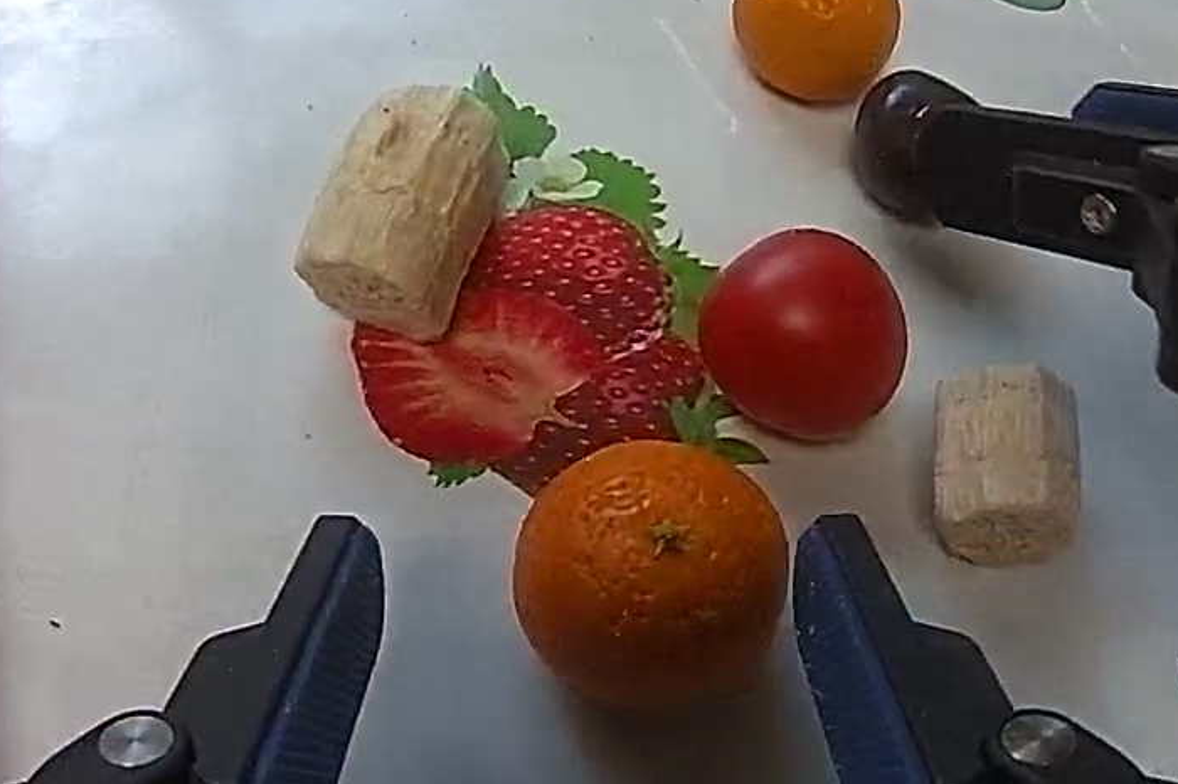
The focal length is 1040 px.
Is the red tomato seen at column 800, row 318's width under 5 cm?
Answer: Yes.
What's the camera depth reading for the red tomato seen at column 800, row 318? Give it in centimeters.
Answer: Roughly 15.1 cm.
